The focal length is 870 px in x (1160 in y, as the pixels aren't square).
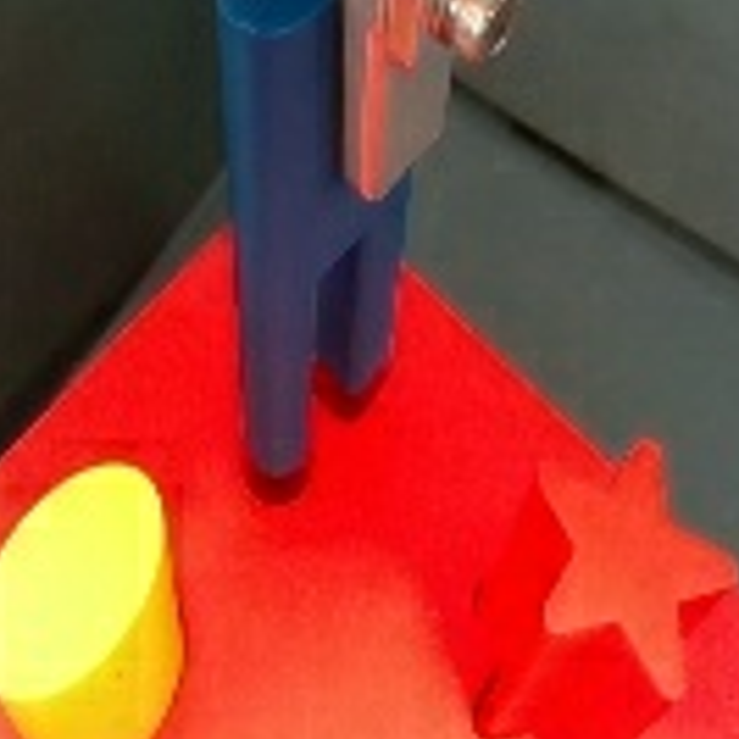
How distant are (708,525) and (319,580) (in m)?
0.134

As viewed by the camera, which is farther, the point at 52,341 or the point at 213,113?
the point at 213,113

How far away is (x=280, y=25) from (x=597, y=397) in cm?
19.2

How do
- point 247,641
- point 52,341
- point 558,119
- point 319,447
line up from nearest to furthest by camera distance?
point 247,641, point 319,447, point 52,341, point 558,119

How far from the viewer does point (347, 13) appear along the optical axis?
12.2cm

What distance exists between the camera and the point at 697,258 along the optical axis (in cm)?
31.2

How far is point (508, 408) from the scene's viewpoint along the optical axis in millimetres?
222

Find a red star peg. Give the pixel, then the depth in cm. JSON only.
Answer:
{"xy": [608, 613], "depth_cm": 14.9}

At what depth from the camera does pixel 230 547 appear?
20.0 centimetres

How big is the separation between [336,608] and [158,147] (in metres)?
0.135

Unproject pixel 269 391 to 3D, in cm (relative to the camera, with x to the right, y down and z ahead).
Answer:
(-2.1, 0.3, 17.8)

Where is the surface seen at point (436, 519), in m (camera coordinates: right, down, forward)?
(0.015, 0.026, 0.208)

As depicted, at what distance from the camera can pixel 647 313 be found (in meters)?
0.301

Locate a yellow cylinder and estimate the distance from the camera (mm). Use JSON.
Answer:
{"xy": [86, 625], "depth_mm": 138}

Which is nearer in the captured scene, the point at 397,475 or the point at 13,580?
the point at 13,580

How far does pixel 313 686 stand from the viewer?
0.190 metres

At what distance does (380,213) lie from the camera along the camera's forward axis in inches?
6.88

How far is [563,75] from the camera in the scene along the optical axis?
0.316 m
